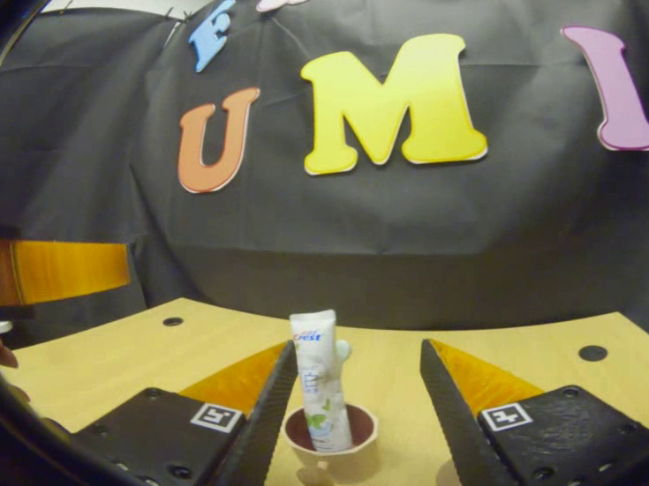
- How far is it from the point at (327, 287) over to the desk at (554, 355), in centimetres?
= 43.0
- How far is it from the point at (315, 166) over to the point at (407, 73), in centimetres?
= 27.7
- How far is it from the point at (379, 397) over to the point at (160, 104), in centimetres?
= 110.2
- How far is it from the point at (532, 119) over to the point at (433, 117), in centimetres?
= 18.1
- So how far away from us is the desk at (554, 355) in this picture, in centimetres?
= 29.4
